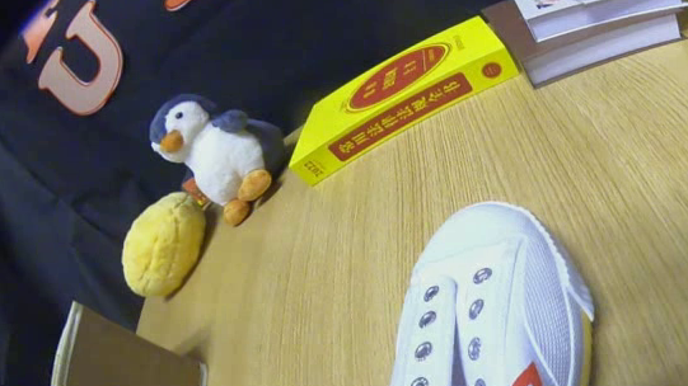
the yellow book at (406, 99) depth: 40.9 centimeters.
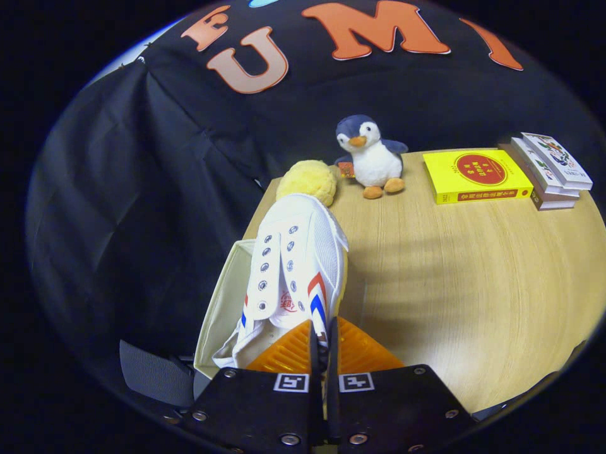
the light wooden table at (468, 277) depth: 26.6 centimeters.
